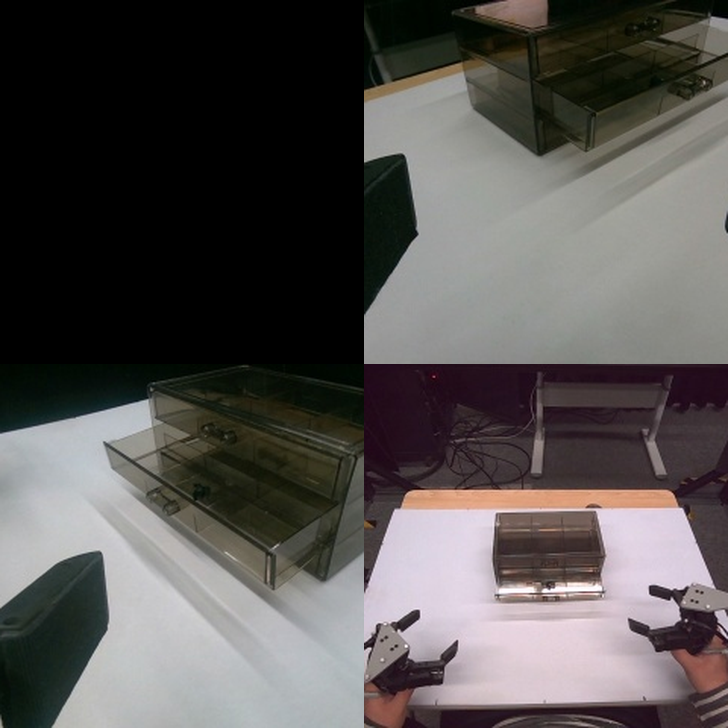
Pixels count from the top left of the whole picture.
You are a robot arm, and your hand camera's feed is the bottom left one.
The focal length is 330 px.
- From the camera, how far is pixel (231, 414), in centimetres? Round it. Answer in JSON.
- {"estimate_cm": 25}
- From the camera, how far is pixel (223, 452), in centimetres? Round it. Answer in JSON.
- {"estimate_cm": 28}
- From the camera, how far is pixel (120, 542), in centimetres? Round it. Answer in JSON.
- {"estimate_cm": 31}
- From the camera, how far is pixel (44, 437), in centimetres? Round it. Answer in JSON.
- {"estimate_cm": 54}
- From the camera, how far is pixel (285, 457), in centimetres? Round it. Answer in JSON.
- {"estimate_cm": 22}
